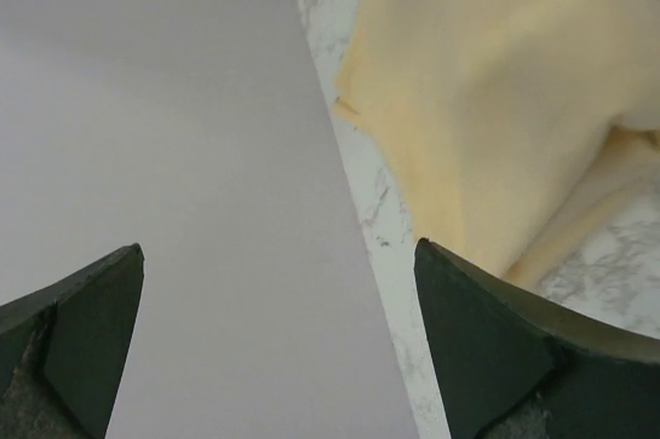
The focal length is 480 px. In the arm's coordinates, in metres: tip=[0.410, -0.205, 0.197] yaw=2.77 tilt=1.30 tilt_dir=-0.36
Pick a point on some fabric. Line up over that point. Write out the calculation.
Fabric: pixel (500, 74)
Spot straight below the gripper: (645, 162)
Gap right in the image ≈ -0.078 m
Gap up in the image ≈ -0.015 m, after correcting for the viewing angle (in raw pixels, the point is above the landing spot)
Image right, in the arm's axes = (cos(yaw), sin(yaw)) = (cos(2.77), sin(2.77)) = (-0.932, 0.363)
Image up, in the arm's axes = (-sin(yaw), cos(yaw)) = (-0.363, -0.932)
Move = gap right * image right + gap up * image up = -0.078 * (-0.932, 0.363) + (-0.015) * (-0.363, -0.932) = (0.078, -0.014) m
Target = tip + move = (0.410, -0.205) + (0.078, -0.014) = (0.488, -0.219) m
Length of the move = sqrt(0.078^2 + (-0.014)^2) = 0.079 m
Already lined up (within 0.02 m)? 0.079 >= 0.02, so no
